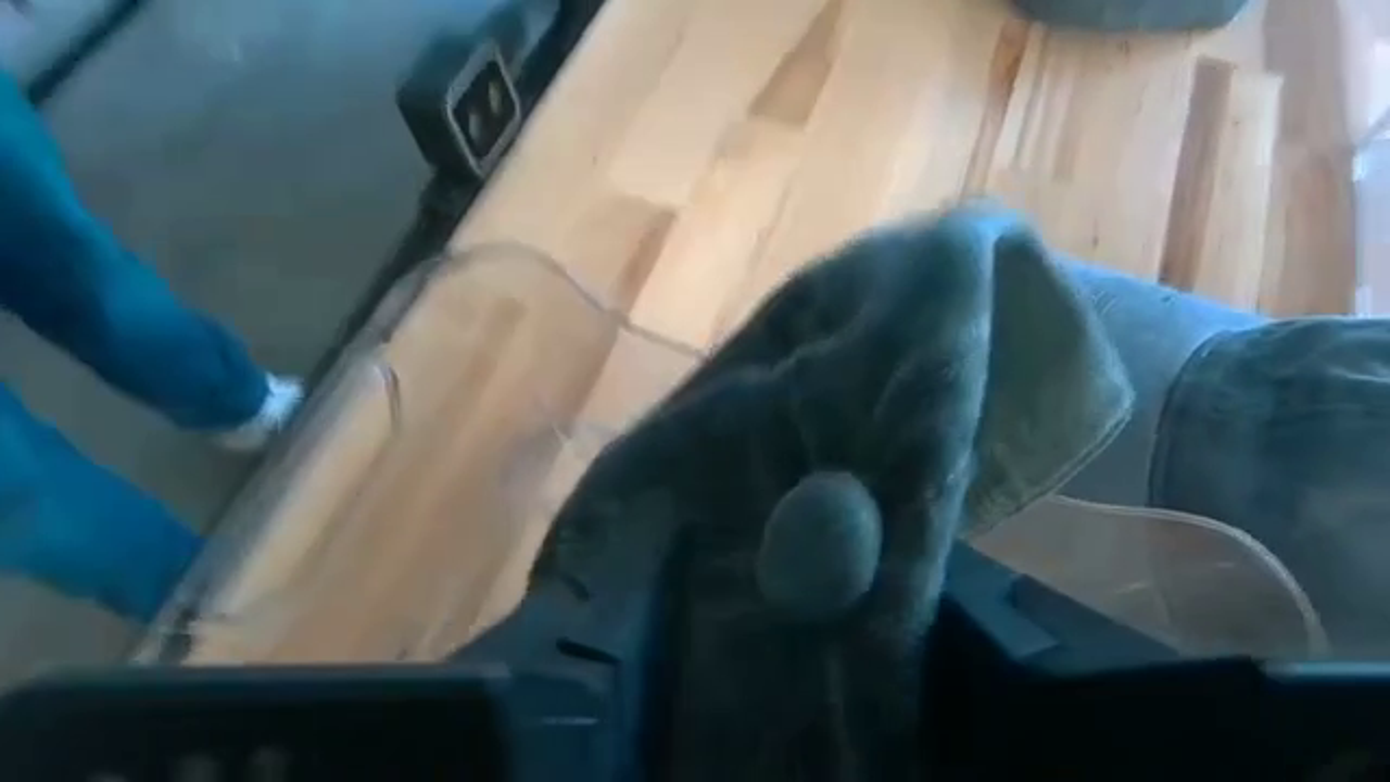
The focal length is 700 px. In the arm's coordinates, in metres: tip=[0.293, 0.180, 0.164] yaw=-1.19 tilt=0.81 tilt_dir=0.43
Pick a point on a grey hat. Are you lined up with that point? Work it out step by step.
Grey hat: pixel (848, 500)
Where the gripper would land if lowered straight down: (770, 509)
Error right in the image ~ 0.007 m
Error up in the image ~ -0.007 m
Image right, in the arm's axes = (cos(yaw), sin(yaw)) = (cos(-1.19), sin(-1.19)) = (0.372, -0.928)
Image up, in the arm's axes = (-sin(yaw), cos(yaw)) = (0.928, 0.372)
Move = error right * image right + error up * image up = 0.007 * (0.372, -0.928) + (-0.007) * (0.928, 0.372) = (-0.004, -0.009) m
Goal = tip + move = (0.293, 0.180) + (-0.004, -0.009) = (0.289, 0.171) m
Length of the move = sqrt((-0.004)**2 + (-0.009)**2) = 0.010 m
Lined up (within 0.02 m)? 0.010 < 0.02, so yes
